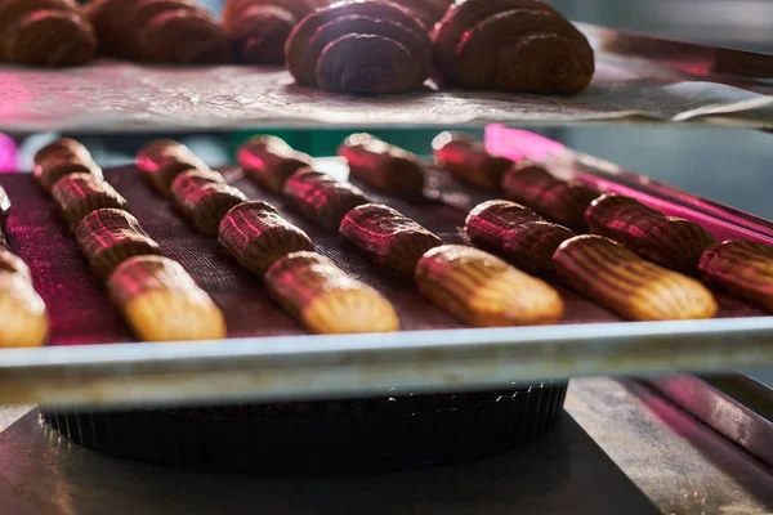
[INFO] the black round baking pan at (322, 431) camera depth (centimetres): 74.6
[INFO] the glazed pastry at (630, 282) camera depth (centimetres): 69.3
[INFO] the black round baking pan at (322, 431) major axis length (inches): 10.9
